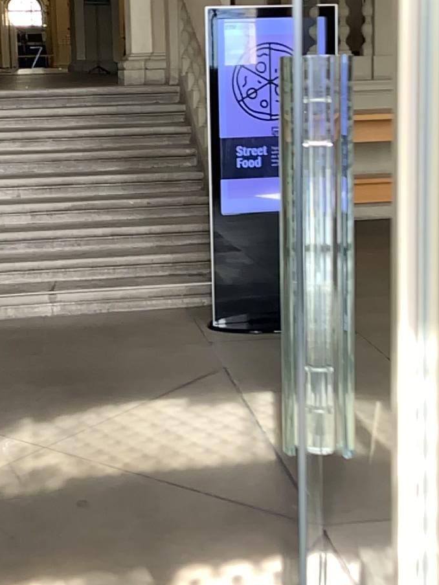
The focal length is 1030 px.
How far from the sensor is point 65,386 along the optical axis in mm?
4890

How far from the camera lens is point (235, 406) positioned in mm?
4639

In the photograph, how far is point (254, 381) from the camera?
5.00 m

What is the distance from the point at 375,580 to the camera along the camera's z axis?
3.15 metres

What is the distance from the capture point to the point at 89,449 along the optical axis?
415 cm

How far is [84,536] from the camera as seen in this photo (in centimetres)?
343

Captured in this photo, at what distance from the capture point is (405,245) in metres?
1.65

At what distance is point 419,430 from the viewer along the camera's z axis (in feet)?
5.54

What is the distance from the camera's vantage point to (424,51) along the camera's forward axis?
1.59m
